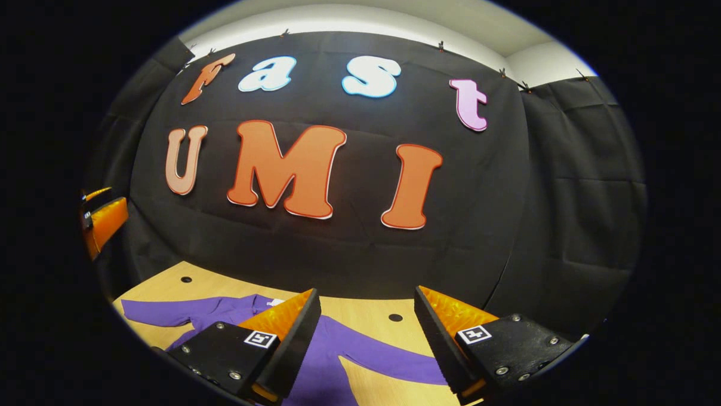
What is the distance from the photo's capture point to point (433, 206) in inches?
24.16

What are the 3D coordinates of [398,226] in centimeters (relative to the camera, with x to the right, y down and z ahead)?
(12.7, 8.9, 61.8)

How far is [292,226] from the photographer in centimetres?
57.8

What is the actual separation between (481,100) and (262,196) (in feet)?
2.978

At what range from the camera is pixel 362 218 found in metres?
0.597

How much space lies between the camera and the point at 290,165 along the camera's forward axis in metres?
0.521

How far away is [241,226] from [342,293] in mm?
491

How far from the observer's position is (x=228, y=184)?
1.684ft

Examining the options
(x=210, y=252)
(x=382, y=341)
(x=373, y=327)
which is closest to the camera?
(x=382, y=341)

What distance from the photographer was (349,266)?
0.655m

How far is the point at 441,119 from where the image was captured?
0.553m

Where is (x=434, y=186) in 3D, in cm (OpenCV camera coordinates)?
(24.3, -6.3, 59.3)

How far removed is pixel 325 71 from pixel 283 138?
1.006 feet

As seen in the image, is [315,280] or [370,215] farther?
[315,280]

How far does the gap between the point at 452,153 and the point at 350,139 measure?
13.43 inches

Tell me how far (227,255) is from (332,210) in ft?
1.571

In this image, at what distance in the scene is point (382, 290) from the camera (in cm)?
71.4

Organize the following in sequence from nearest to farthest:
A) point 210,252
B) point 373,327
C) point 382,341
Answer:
point 382,341 < point 373,327 < point 210,252

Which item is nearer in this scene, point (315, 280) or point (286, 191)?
point (286, 191)

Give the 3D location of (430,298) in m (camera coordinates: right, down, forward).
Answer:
(0.048, 0.073, 0.110)

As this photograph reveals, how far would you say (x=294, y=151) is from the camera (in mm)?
515

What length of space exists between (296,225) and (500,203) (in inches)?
30.73

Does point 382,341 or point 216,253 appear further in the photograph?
point 216,253
